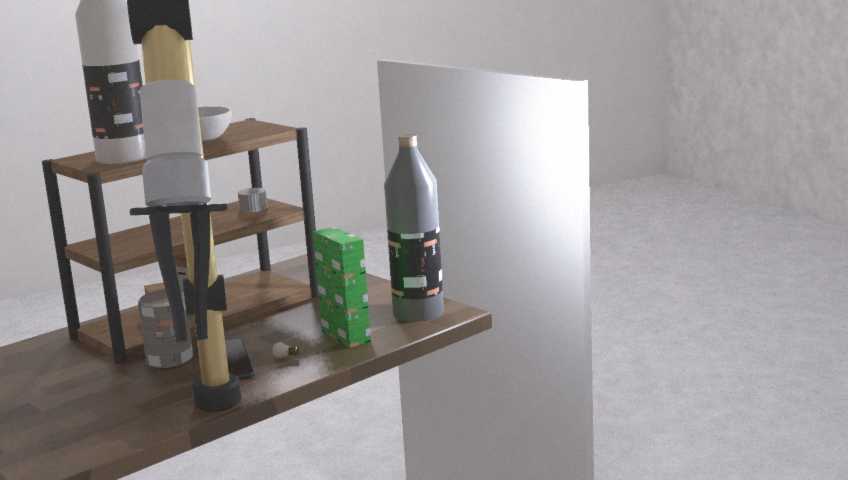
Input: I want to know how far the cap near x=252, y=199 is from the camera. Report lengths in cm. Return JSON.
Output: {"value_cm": 205}
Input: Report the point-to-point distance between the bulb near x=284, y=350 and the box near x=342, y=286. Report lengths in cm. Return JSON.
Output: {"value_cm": 14}
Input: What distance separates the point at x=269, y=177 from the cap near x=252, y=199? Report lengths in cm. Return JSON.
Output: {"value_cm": 298}
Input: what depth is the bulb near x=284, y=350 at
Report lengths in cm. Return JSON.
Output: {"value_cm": 181}
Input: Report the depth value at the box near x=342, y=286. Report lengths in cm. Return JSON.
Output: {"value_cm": 183}
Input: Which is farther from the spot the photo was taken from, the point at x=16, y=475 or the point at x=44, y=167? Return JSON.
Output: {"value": "point at x=44, y=167"}
